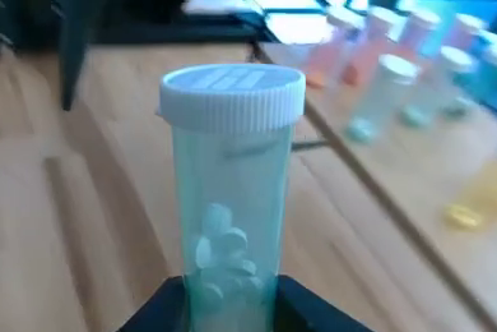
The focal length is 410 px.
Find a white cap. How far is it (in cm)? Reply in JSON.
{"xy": [222, 98], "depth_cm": 7.1}
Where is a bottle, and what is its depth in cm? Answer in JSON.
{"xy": [396, 70], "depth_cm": 27.7}
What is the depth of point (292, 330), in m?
0.081
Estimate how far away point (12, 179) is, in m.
0.422
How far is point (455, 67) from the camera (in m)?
0.311
